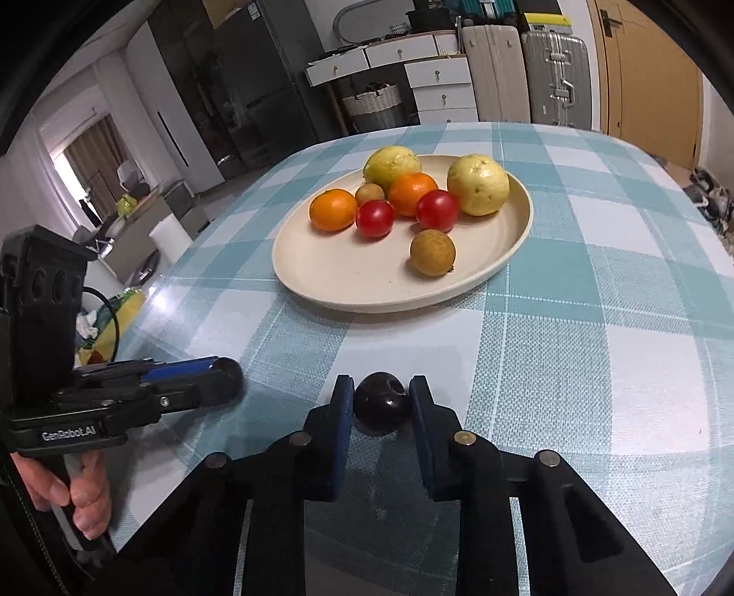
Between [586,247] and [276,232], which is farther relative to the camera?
[276,232]

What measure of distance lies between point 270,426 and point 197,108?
292.9cm

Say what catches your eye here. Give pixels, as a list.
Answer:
- plate [514, 245]

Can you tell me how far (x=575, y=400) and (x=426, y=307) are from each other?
0.321ft

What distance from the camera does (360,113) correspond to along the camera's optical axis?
1376 mm

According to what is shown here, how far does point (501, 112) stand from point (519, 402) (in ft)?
5.297

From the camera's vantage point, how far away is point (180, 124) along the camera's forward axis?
1.758 metres

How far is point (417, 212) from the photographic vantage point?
0.611 feet

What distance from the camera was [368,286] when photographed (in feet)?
0.597

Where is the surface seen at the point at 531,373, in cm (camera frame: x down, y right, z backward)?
(2.7, 7.3, -12.1)

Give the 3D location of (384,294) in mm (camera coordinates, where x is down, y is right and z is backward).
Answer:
(-14, 3, -174)

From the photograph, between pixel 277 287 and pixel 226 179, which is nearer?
pixel 277 287

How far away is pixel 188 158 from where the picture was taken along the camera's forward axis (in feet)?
6.982

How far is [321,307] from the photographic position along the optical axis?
0.616ft

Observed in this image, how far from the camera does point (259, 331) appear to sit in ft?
0.625

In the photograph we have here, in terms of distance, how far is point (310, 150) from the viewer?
492 millimetres

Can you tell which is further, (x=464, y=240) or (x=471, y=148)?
(x=471, y=148)

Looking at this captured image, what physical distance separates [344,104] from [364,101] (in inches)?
8.18
